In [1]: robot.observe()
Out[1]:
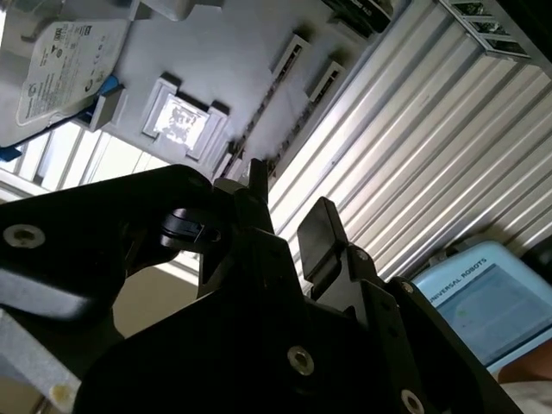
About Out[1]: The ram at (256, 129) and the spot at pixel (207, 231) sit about twenty-two centimetres from each other.
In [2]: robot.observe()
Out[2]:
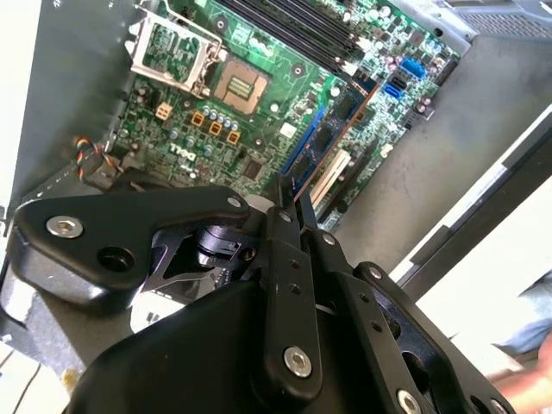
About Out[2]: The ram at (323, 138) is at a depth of fifteen centimetres.
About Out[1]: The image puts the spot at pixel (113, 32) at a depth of twenty-four centimetres.
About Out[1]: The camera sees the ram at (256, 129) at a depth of thirty-one centimetres.
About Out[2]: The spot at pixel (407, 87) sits thirty-one centimetres from the camera.
